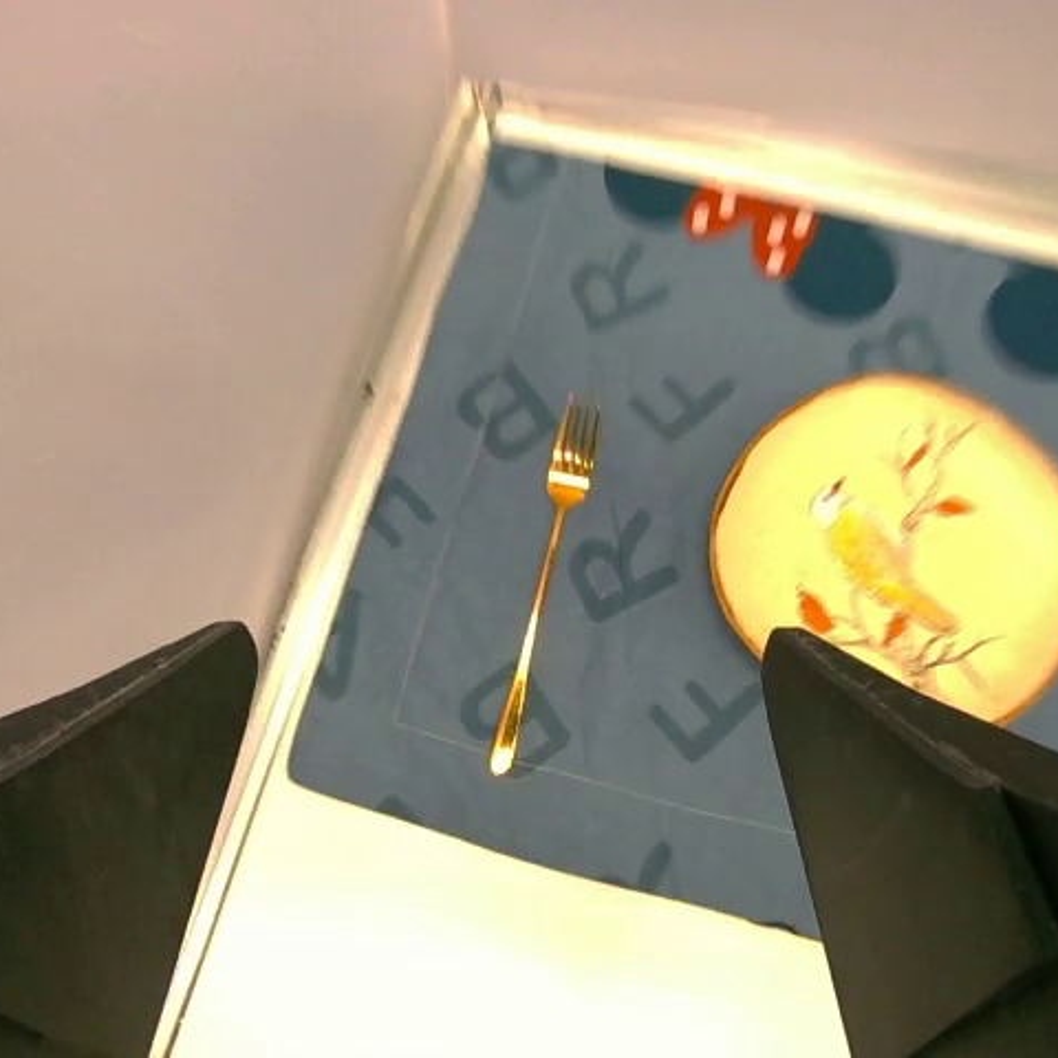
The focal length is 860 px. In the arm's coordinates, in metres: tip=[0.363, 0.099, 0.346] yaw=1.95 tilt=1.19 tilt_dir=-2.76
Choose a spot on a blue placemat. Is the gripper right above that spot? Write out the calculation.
Blue placemat: at (585, 292)
Where the gripper would land: (541, 758)
Gap right in the image ≈ 0.026 m
Gap up in the image ≈ 0.278 m
Image right, in the arm's axes = (cos(yaw), sin(yaw)) = (cos(1.95), sin(1.95)) = (-0.370, 0.929)
Image up, in the arm's axes = (-sin(yaw), cos(yaw)) = (-0.929, -0.370)
Move = gap right · image right + gap up · image up = 0.026 · (-0.370, 0.929) + 0.278 · (-0.929, -0.370) = (-0.268, -0.079) m
New position = tip + move = (0.363, 0.099) + (-0.268, -0.079) = (0.095, 0.020) m
Distance to move = √((-0.268)² + (-0.079)²) = 0.279 m
Lined up (within 0.02 m)? 0.279 ≥ 0.02, so no
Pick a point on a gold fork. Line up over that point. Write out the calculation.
Gold fork: at (576, 446)
Where the gripper would land: (541, 758)
Gap right in the image ≈ 0.020 m
Gap up in the image ≈ 0.177 m
Image right, in the arm's axes = (cos(yaw), sin(yaw)) = (cos(1.95), sin(1.95)) = (-0.370, 0.929)
Image up, in the arm's axes = (-sin(yaw), cos(yaw)) = (-0.929, -0.370)
Move = gap right · image right + gap up · image up = 0.020 · (-0.370, 0.929) + 0.177 · (-0.929, -0.370) = (-0.172, -0.047) m
New position = tip + move = (0.363, 0.099) + (-0.172, -0.047) = (0.191, 0.052) m
Distance to move = √((-0.172)² + (-0.047)²) = 0.178 m
Lined up to begin with (within 0.02 m)? 0.178 ≥ 0.02, so no
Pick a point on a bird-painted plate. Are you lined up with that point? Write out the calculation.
Bird-painted plate: at (893, 519)
Where the gripper would land: (541, 758)
Gap right in the image ≈ 0.196 m
Gap up in the image ≈ 0.129 m
Image right, in the arm's axes = (cos(yaw), sin(yaw)) = (cos(1.95), sin(1.95)) = (-0.370, 0.929)
Image up, in the arm's axes = (-sin(yaw), cos(yaw)) = (-0.929, -0.370)
Move = gap right · image right + gap up · image up = 0.196 · (-0.370, 0.929) + 0.129 · (-0.929, -0.370) = (-0.192, 0.134) m
New position = tip + move = (0.363, 0.099) + (-0.192, 0.134) = (0.171, 0.233) m
Distance to move = √((-0.192)² + 0.134²) = 0.234 m
Lined up (within 0.02 m)? 0.234 ≥ 0.02, so no
